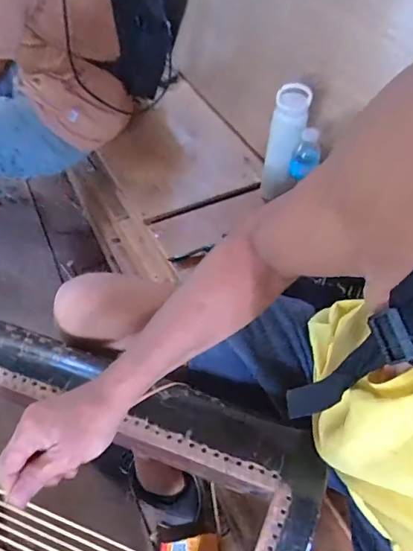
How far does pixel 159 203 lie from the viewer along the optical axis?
3.257 ft

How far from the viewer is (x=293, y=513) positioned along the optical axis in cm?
42.3

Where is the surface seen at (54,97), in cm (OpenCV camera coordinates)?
(-35.0, -40.6, 102.6)

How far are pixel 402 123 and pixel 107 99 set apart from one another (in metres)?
0.95

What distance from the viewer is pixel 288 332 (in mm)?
566

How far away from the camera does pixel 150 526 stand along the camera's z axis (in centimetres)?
81.0

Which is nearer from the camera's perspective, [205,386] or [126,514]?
[205,386]

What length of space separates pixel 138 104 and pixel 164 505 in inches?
37.70

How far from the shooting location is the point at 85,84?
3.344ft

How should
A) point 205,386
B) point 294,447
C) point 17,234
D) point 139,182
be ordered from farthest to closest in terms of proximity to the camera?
point 17,234, point 139,182, point 205,386, point 294,447

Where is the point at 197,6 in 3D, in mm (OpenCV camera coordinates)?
(-27, -661, 1157)

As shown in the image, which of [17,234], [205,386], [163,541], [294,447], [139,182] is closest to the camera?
[294,447]

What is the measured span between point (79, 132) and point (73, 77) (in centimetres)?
11.8

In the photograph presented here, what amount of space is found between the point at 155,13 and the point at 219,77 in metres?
0.21

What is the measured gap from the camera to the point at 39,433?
0.37 m

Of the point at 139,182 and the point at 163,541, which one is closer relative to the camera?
the point at 163,541

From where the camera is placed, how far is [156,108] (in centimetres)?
120.2

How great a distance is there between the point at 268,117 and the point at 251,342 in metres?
0.71

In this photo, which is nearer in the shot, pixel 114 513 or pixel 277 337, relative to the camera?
pixel 277 337

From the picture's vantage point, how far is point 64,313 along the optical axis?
53.3 cm

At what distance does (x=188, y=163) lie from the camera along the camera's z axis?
3.484 feet

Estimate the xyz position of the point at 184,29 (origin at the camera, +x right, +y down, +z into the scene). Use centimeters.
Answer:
(-6.2, -62.9, 119.7)

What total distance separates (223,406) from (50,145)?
0.85m
